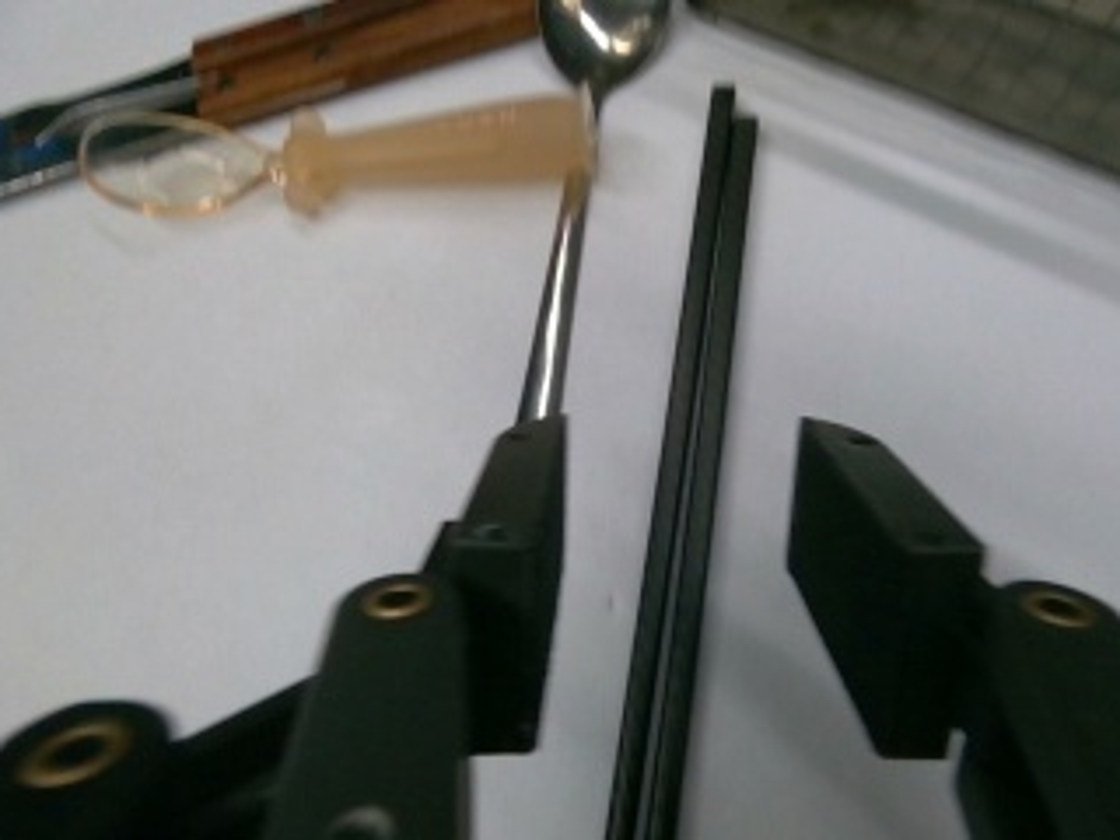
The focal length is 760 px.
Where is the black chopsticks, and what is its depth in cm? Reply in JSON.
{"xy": [708, 351], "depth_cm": 16.0}
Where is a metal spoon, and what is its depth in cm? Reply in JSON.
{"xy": [565, 299], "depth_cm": 17.1}
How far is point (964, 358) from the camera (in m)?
0.15
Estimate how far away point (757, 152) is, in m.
0.19
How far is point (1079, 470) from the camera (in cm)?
14.0
